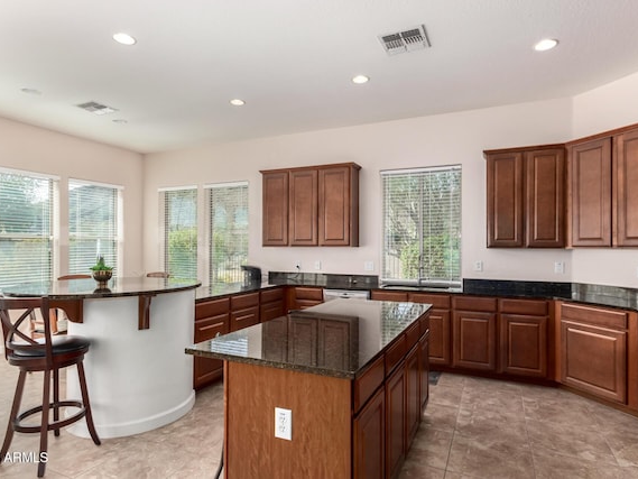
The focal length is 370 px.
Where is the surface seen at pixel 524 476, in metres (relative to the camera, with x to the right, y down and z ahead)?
(1.26, 1.45, 2.24)

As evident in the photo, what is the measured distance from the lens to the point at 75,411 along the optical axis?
2971mm

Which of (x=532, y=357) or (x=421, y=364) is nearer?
(x=421, y=364)

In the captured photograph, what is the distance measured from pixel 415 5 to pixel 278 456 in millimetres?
2730

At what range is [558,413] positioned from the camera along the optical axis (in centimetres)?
306

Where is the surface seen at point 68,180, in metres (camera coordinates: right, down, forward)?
(-3.67, -0.87, 5.52)

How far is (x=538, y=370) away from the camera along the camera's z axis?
3.60m

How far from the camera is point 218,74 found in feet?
11.4

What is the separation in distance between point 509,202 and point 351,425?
3.28 m

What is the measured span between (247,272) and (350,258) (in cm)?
153

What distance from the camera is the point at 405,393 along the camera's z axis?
219cm

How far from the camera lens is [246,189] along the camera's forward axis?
5.79 m

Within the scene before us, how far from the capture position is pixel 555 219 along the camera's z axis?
145 inches

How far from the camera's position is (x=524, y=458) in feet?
7.95

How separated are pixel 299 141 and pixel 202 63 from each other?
7.36 feet

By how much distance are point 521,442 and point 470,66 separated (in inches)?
120

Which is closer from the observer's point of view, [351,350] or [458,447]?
[351,350]

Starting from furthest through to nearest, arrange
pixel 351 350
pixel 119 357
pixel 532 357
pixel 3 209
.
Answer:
pixel 3 209 > pixel 532 357 > pixel 119 357 > pixel 351 350

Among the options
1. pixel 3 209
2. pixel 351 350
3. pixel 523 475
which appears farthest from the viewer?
pixel 3 209

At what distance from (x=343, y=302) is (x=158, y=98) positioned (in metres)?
3.01

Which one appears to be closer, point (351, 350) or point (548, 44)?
point (351, 350)

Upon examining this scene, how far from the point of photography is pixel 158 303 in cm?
287

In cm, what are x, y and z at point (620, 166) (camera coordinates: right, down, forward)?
(267, -64, 321)
